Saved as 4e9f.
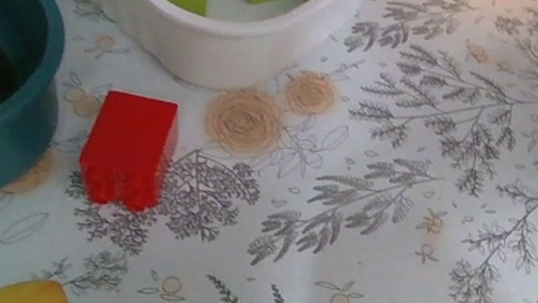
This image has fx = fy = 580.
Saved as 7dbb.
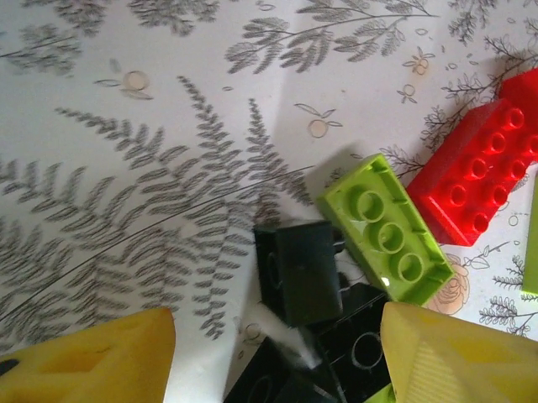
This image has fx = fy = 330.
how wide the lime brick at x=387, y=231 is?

The lime brick at x=387, y=231 is approximately 3.3 centimeters in width.

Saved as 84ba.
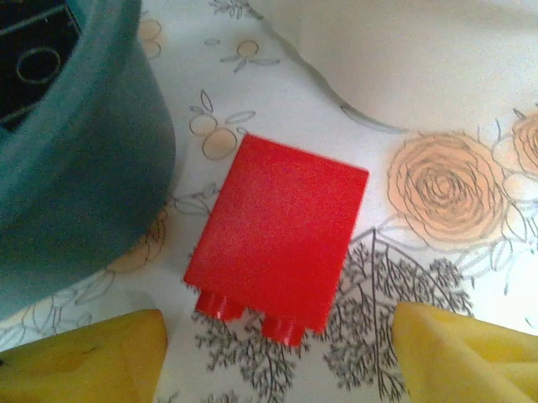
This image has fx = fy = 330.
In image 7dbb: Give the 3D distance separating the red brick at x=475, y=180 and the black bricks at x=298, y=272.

The straight-line distance between the red brick at x=475, y=180 and the black bricks at x=298, y=272 is 9.3 centimeters.

